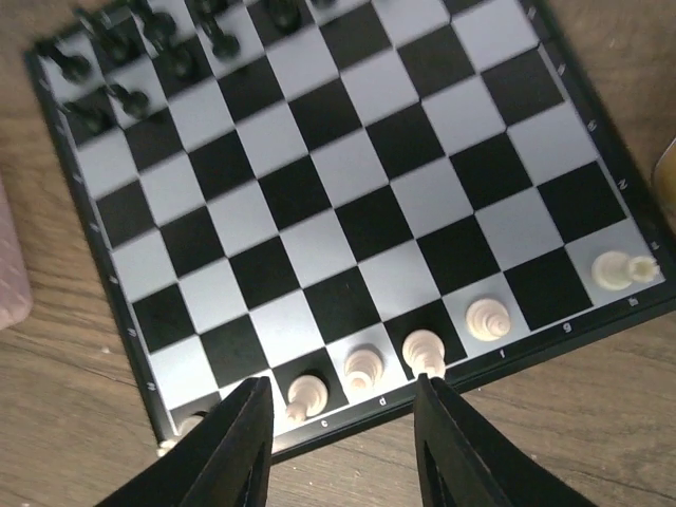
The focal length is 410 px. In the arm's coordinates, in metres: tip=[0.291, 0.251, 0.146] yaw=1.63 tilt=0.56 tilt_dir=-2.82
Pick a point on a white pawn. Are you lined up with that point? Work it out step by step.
White pawn: pixel (616, 269)
Where the gripper would land: (378, 345)
Gap right in the image ≈ 0.108 m
Gap up in the image ≈ 0.037 m
Image right, in the arm's axes = (cos(yaw), sin(yaw)) = (cos(1.63), sin(1.63)) = (-0.059, 0.998)
Image up, in the arm's axes = (-sin(yaw), cos(yaw)) = (-0.998, -0.059)
Move = gap right · image right + gap up · image up = 0.108 · (-0.059, 0.998) + 0.037 · (-0.998, -0.059) = (-0.043, 0.106) m
Target = tip + move = (0.291, 0.251) + (-0.043, 0.106) = (0.248, 0.357) m
Distance to move = √((-0.043)² + 0.106²) = 0.114 m
Lined up (within 0.02 m)? 0.114 ≥ 0.02, so no
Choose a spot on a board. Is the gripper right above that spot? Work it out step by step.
Board: pixel (395, 163)
Where the gripper would land: (378, 345)
Gap right in the image ≈ 0.009 m
Gap up in the image ≈ 0.093 m
Image right, in the arm's axes = (cos(yaw), sin(yaw)) = (cos(1.63), sin(1.63)) = (-0.059, 0.998)
Image up, in the arm's axes = (-sin(yaw), cos(yaw)) = (-0.998, -0.059)
Move = gap right · image right + gap up · image up = 0.009 · (-0.059, 0.998) + 0.093 · (-0.998, -0.059) = (-0.093, 0.003) m
Target = tip + move = (0.291, 0.251) + (-0.093, 0.003) = (0.198, 0.254) m
Distance to move = √((-0.093)² + 0.003²) = 0.093 m
Lined up (within 0.02 m)? 0.093 ≥ 0.02, so no
